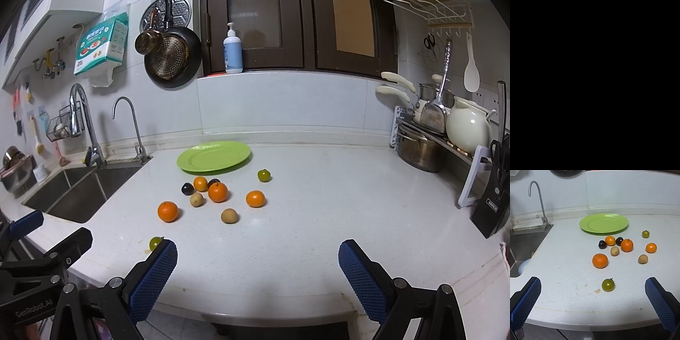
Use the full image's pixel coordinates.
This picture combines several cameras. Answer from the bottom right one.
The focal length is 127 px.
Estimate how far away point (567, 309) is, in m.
0.235
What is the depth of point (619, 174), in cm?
57.5
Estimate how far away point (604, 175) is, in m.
0.582
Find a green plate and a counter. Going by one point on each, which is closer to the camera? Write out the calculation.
Green plate: at (604, 223), depth: about 58.4 cm
Counter: at (677, 230), depth: about 48.8 cm
Depths: 48.8 < 58.4
Answer: counter
